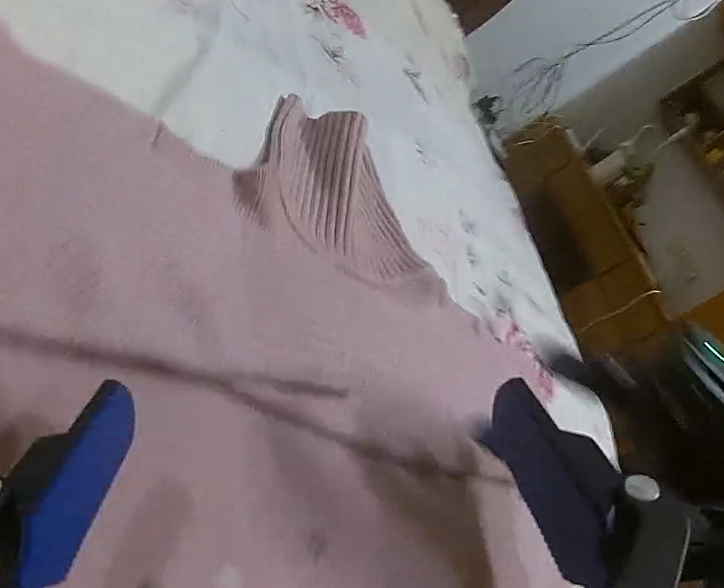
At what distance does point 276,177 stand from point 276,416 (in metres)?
0.18

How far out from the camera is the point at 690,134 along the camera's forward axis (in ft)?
7.08

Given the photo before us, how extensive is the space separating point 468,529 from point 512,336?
0.30m

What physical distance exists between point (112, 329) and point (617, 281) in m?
1.96

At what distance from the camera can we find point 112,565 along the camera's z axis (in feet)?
0.36

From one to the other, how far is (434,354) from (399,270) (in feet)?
0.25

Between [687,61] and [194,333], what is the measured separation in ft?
9.70

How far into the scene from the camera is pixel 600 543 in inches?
2.75

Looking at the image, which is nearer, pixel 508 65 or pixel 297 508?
pixel 297 508

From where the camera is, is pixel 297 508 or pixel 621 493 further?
pixel 297 508

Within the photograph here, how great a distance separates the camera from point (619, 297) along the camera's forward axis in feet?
5.74

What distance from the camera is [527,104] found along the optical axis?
2203mm

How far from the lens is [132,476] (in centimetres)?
13.1

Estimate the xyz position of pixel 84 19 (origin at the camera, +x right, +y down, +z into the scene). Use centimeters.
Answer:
(-15.3, -15.2, 21.4)

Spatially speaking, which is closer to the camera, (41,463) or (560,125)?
(41,463)

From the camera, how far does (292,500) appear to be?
0.18 meters

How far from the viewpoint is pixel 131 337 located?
6.33 inches

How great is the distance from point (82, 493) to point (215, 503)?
81 mm

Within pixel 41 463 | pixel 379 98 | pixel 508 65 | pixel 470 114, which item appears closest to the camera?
pixel 41 463

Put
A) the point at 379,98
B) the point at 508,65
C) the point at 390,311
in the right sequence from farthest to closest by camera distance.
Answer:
1. the point at 508,65
2. the point at 379,98
3. the point at 390,311

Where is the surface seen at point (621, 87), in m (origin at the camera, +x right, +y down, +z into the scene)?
(1.391, -1.041, 2.192)

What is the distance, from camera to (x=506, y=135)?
233.3 cm

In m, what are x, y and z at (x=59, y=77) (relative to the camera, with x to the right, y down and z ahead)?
(-0.138, -0.098, 0.181)
